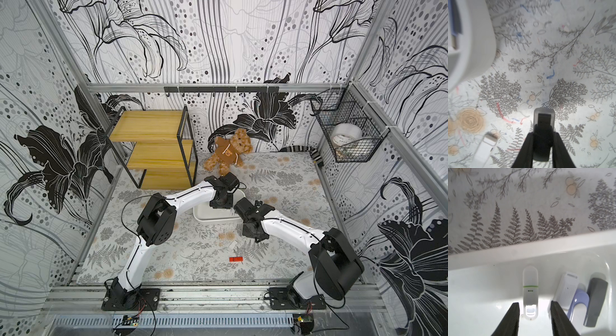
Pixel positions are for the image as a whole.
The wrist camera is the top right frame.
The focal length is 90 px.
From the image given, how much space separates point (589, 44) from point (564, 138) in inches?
5.30

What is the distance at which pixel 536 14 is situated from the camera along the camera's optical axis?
0.12 m

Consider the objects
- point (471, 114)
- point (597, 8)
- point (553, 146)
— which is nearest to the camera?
point (553, 146)

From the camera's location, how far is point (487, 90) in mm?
141

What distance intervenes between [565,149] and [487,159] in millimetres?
150

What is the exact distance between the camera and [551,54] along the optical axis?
124 mm

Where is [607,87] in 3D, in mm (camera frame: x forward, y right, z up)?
(124, 109, -4)

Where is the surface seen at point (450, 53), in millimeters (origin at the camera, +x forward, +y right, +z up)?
(134, -102, 37)

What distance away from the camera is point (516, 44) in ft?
0.41

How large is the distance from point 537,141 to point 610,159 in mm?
153

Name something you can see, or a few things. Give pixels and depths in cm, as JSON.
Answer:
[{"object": "dark drive", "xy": [544, 116], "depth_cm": 8.6}]

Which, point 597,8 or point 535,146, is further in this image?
point 597,8

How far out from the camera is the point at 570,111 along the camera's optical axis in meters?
0.14

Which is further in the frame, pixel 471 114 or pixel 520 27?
pixel 471 114

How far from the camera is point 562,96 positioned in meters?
0.13

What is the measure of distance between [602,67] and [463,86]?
19.4 cm

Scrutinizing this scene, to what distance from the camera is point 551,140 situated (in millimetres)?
86

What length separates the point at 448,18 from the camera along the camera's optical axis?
11.7 centimetres
